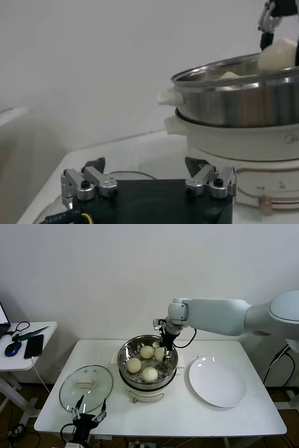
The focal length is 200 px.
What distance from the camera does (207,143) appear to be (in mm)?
345

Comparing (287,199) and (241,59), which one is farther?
(241,59)

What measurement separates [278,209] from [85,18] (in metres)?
0.69

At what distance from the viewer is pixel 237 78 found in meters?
0.27

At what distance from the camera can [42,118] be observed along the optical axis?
70.8 cm

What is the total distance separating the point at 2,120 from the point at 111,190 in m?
0.48

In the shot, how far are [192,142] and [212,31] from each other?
0.46 metres

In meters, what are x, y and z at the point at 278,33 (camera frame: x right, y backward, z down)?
(0.429, -0.696, -0.261)

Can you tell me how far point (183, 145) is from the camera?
0.60 metres

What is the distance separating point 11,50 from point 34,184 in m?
0.52

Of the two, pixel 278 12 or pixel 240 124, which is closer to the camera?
pixel 240 124

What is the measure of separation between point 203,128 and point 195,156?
3.14 inches

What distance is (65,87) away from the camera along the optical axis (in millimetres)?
687

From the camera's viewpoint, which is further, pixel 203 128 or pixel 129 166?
pixel 129 166

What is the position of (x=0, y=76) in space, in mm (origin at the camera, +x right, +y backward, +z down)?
(-522, -659, -125)

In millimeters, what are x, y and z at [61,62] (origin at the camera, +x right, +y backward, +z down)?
(-300, -664, -170)

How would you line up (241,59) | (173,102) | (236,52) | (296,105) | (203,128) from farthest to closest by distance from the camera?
1. (236,52)
2. (241,59)
3. (173,102)
4. (203,128)
5. (296,105)

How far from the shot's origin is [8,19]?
620mm

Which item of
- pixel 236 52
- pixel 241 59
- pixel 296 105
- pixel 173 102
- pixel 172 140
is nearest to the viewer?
pixel 296 105

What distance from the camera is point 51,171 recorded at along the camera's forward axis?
2.500 feet

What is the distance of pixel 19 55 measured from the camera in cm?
64.8

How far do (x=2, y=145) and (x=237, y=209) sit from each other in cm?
81.0

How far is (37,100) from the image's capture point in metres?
0.69
